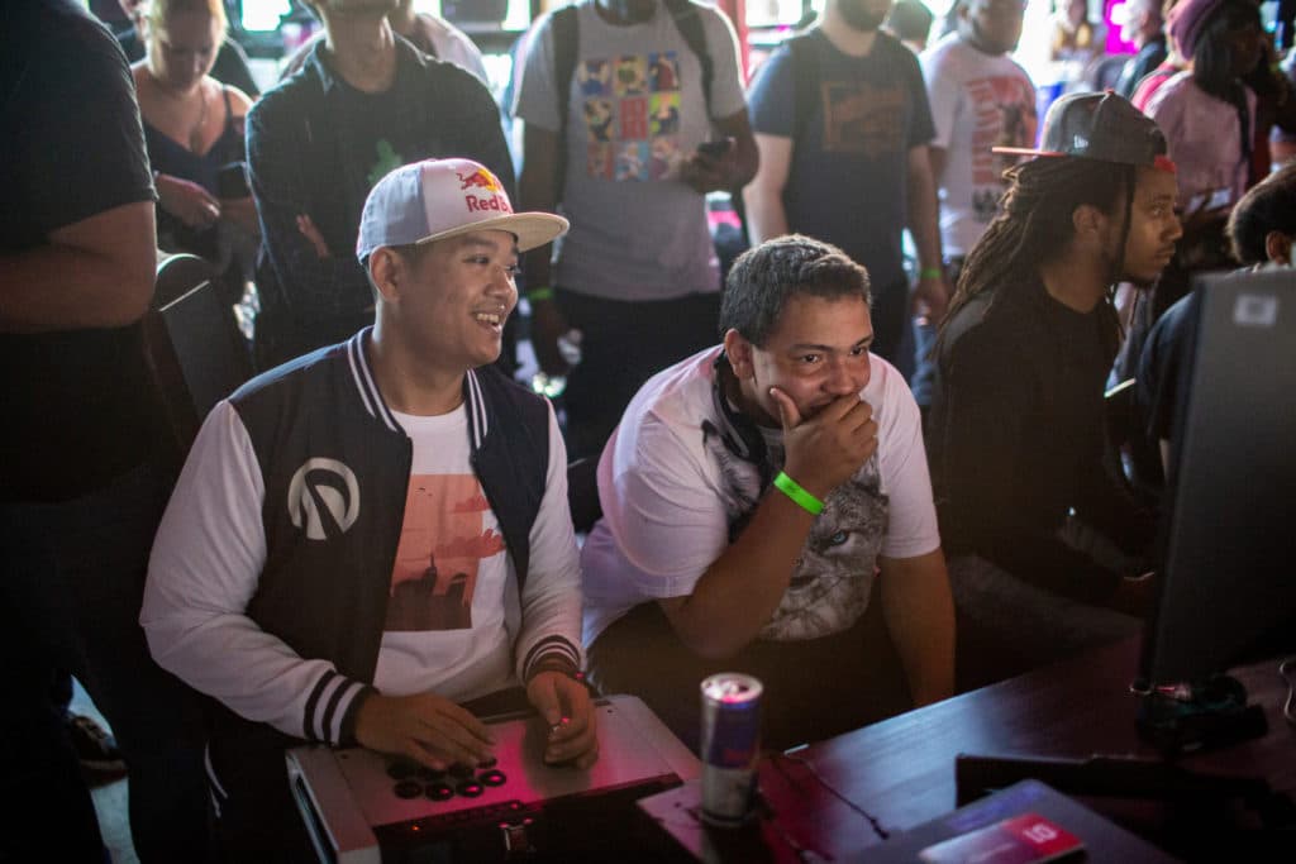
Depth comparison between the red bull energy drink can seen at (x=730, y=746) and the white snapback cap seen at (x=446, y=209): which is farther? The white snapback cap
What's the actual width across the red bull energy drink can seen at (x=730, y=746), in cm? 5.1 cm
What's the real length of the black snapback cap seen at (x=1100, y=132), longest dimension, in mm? 243 mm
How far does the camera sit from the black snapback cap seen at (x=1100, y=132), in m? 2.743 m
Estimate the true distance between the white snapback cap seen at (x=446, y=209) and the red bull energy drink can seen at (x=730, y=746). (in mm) 771 mm
